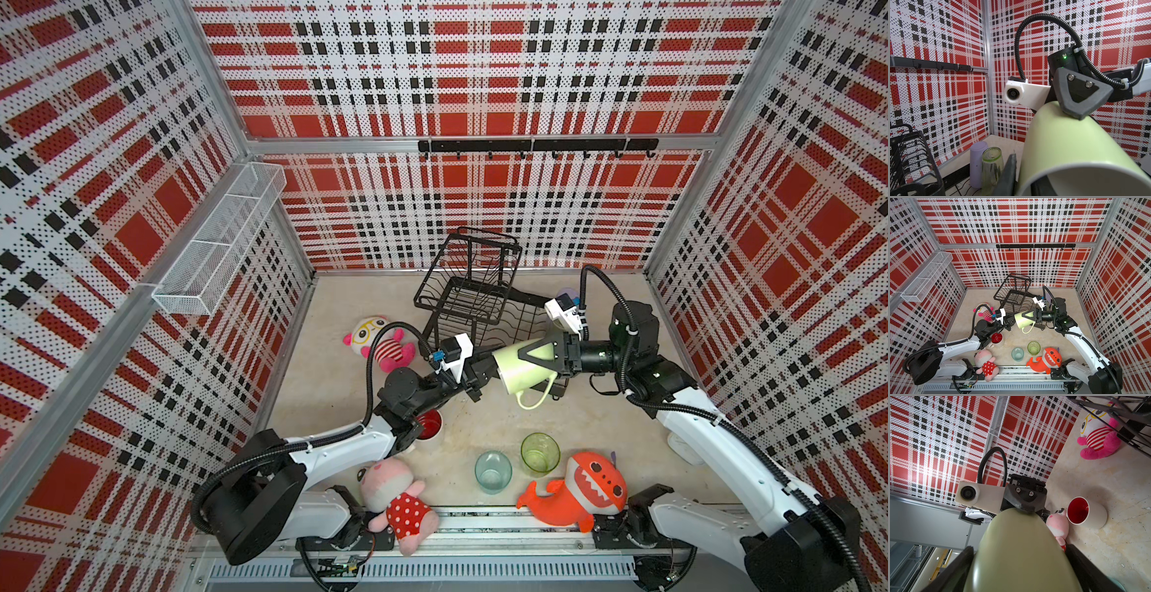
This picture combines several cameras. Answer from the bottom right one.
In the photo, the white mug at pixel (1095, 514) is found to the right of the gripper.
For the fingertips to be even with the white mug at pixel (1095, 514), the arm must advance 7.5 inches.
